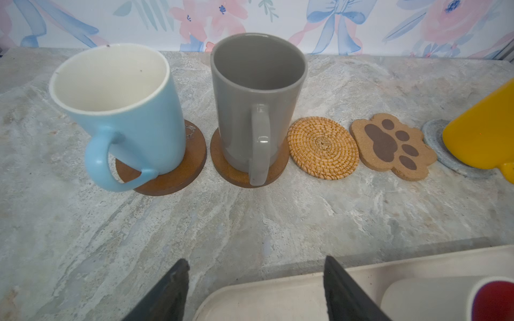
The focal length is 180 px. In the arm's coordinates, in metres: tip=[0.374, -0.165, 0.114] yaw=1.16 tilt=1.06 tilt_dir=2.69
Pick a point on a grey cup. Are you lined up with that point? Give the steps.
Grey cup: pixel (257, 65)
Spot straight below the gripper: (245, 280)
Gap right in the image ≈ 0.007 m
Gap up in the image ≈ 0.172 m
Image right, in the arm's axes = (cos(yaw), sin(yaw)) = (cos(1.16), sin(1.16)) = (0.399, 0.917)
Image up, in the arm's axes = (-sin(yaw), cos(yaw)) = (-0.917, 0.399)
Move = gap right × image right + gap up × image up = 0.007 × (0.399, 0.917) + 0.172 × (-0.917, 0.399) = (-0.155, 0.075) m
Goal = tip + move = (0.374, -0.165) + (-0.155, 0.075) = (0.219, -0.090) m
Length of the move = √((-0.155)² + 0.075²) = 0.172 m
Lined up (within 0.02 m)? 0.172 ≥ 0.02, so no
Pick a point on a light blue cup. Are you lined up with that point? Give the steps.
Light blue cup: pixel (113, 86)
Spot straight below the gripper: (245, 280)
Gap right in the image ≈ -0.133 m
Gap up in the image ≈ 0.147 m
Image right, in the arm's axes = (cos(yaw), sin(yaw)) = (cos(1.16), sin(1.16)) = (0.399, 0.917)
Image up, in the arm's axes = (-sin(yaw), cos(yaw)) = (-0.917, 0.399)
Move = gap right × image right + gap up × image up = -0.133 × (0.399, 0.917) + 0.147 × (-0.917, 0.399) = (-0.188, -0.063) m
Goal = tip + move = (0.374, -0.165) + (-0.188, -0.063) = (0.186, -0.228) m
Length of the move = √((-0.188)² + (-0.063)²) = 0.198 m
Lined up (within 0.02 m)? 0.198 ≥ 0.02, so no
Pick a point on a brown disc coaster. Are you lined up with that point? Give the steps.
Brown disc coaster: pixel (168, 183)
Spot straight below the gripper: (245, 280)
Gap right in the image ≈ -0.091 m
Gap up in the image ≈ 0.091 m
Image right, in the arm's axes = (cos(yaw), sin(yaw)) = (cos(1.16), sin(1.16)) = (0.399, 0.917)
Image up, in the arm's axes = (-sin(yaw), cos(yaw)) = (-0.917, 0.399)
Move = gap right × image right + gap up × image up = -0.091 × (0.399, 0.917) + 0.091 × (-0.917, 0.399) = (-0.120, -0.047) m
Goal = tip + move = (0.374, -0.165) + (-0.120, -0.047) = (0.254, -0.212) m
Length of the move = √((-0.120)² + (-0.047)²) = 0.129 m
Lined up (within 0.02 m)? 0.129 ≥ 0.02, so no
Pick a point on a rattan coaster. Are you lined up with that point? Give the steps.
Rattan coaster: pixel (324, 149)
Spot straight below the gripper: (245, 280)
Gap right in the image ≈ 0.113 m
Gap up in the image ≈ 0.152 m
Image right, in the arm's axes = (cos(yaw), sin(yaw)) = (cos(1.16), sin(1.16)) = (0.399, 0.917)
Image up, in the arm's axes = (-sin(yaw), cos(yaw)) = (-0.917, 0.399)
Move = gap right × image right + gap up × image up = 0.113 × (0.399, 0.917) + 0.152 × (-0.917, 0.399) = (-0.094, 0.164) m
Goal = tip + move = (0.374, -0.165) + (-0.094, 0.164) = (0.280, -0.001) m
Length of the move = √((-0.094)² + 0.164²) = 0.189 m
Lined up (within 0.02 m)? 0.189 ≥ 0.02, so no
